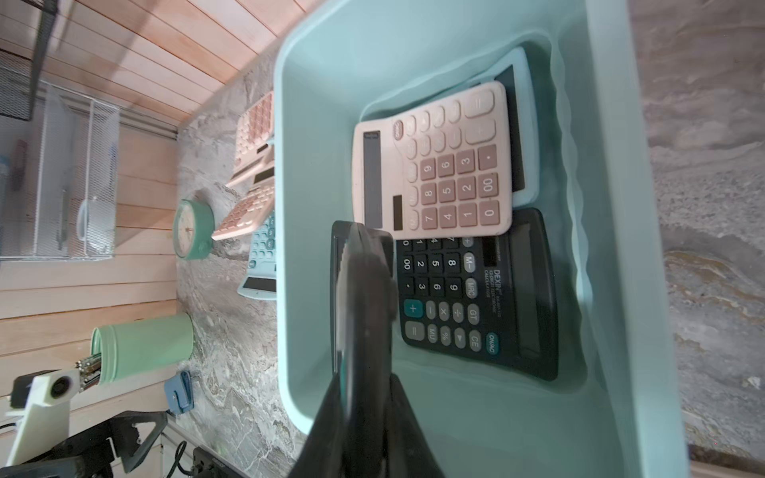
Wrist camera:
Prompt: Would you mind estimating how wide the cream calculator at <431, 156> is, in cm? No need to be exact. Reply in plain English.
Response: The cream calculator at <431, 156> has a width of 15 cm.

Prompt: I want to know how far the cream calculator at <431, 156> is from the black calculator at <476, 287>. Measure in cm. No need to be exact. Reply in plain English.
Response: The actual distance between the cream calculator at <431, 156> and the black calculator at <476, 287> is close to 11 cm.

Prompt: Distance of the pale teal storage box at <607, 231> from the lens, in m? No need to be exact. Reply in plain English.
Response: The range from the camera to the pale teal storage box at <607, 231> is 0.11 m.

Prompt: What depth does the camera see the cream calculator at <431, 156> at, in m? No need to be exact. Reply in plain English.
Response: The cream calculator at <431, 156> lies at roughly 0.24 m from the camera.

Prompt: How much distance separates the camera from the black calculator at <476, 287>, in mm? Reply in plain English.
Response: The z-distance from the camera to the black calculator at <476, 287> is 226 mm.

